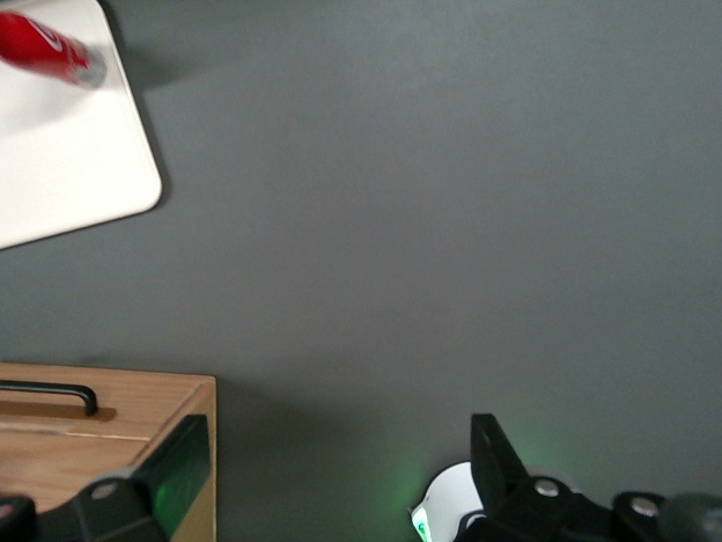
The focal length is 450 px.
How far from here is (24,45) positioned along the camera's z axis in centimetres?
42.1

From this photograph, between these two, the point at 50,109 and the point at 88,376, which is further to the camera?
the point at 88,376

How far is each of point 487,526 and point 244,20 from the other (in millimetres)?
580

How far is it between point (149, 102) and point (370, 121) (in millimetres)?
270

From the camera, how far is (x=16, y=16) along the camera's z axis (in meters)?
0.416

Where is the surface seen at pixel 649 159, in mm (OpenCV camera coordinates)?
(366, -142, 558)

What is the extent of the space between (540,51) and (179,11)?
43.1 cm

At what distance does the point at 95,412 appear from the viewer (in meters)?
0.498

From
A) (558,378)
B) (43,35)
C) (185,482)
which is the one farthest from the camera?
(558,378)

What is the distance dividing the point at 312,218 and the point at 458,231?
0.188 m

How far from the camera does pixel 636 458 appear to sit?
651 mm

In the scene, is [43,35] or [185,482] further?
[43,35]

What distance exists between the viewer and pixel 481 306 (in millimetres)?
599

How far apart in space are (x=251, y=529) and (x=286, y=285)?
1.271ft

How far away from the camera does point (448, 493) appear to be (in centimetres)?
62.8

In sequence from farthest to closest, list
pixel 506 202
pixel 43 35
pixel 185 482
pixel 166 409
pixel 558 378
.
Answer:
1. pixel 558 378
2. pixel 506 202
3. pixel 166 409
4. pixel 43 35
5. pixel 185 482

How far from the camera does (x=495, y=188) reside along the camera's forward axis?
1.853ft

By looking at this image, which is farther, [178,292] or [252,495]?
[252,495]

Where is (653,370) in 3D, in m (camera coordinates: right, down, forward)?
(0.412, 0.140, 0.622)

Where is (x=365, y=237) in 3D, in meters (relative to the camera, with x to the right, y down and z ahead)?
(0.005, -0.043, 0.577)

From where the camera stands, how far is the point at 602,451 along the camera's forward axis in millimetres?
648

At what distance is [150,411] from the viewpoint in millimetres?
510

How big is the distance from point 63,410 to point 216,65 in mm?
436
